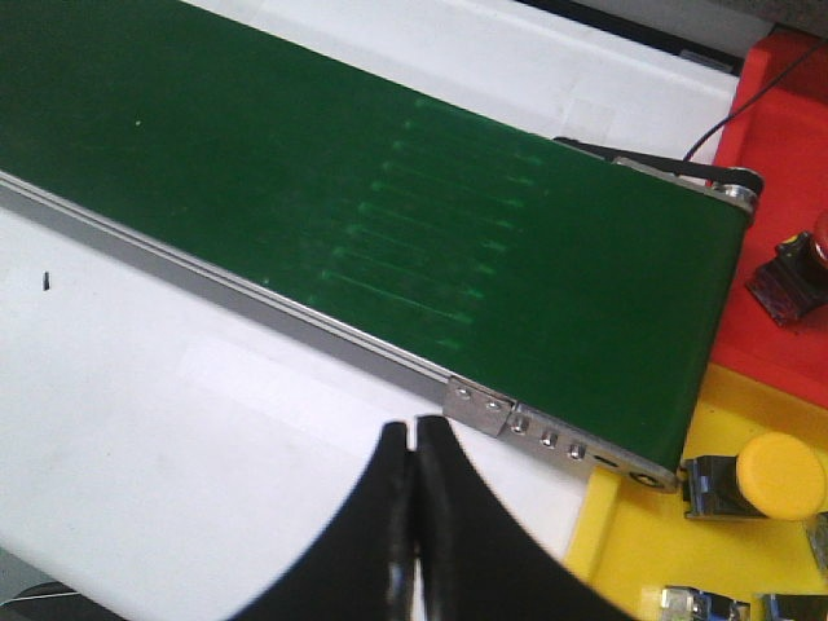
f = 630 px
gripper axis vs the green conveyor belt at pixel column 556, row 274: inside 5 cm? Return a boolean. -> false
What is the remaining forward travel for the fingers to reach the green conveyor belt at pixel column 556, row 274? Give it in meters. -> Around 0.208 m to go.
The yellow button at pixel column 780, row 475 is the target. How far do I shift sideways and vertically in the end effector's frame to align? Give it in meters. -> You'd move 0.158 m right and 0.098 m down.
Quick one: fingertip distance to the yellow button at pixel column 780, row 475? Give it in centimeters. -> Something like 22.7 cm.
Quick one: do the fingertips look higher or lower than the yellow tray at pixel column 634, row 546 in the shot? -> In the shot, the fingertips appear higher than the yellow tray at pixel column 634, row 546.
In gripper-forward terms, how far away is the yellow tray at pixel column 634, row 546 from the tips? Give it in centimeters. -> 16.9 cm along the approach axis.
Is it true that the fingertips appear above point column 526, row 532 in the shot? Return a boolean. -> True.
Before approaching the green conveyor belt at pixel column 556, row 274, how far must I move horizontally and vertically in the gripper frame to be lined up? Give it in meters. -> It's 0.073 m right and 0.032 m down.
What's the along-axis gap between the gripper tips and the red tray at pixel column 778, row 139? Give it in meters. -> Roughly 0.350 m ahead of the tips.
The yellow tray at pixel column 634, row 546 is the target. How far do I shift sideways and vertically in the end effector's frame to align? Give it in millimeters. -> Go 116 mm right and 170 mm down.
